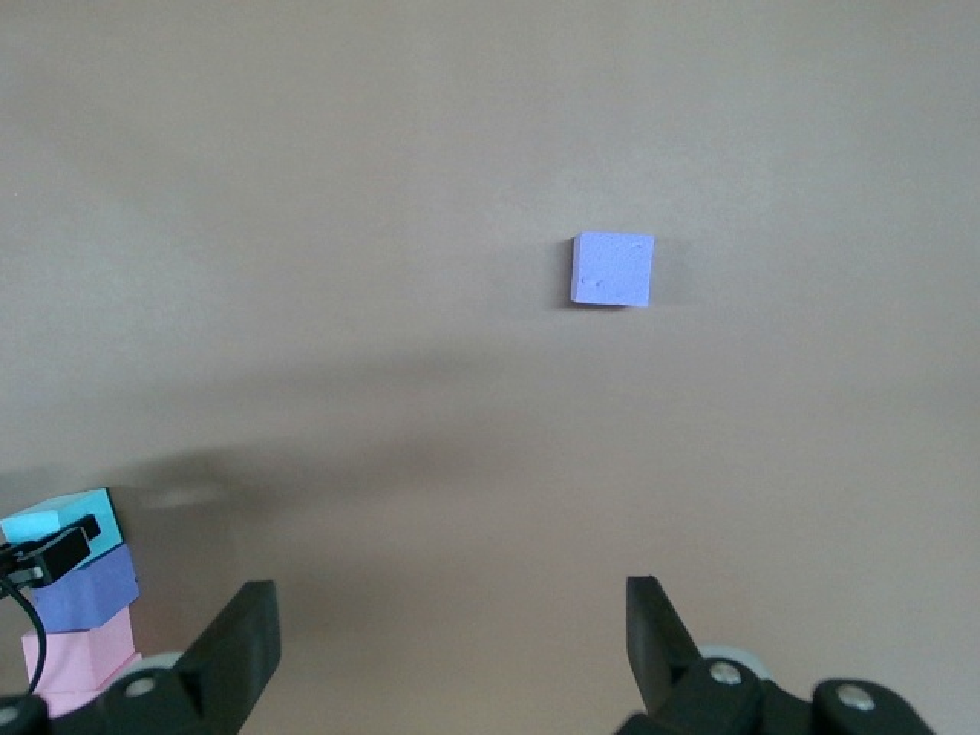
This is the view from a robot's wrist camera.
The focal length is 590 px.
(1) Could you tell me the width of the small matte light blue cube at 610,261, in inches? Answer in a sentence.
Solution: The width across the small matte light blue cube at 610,261 works out to 2.5 inches.
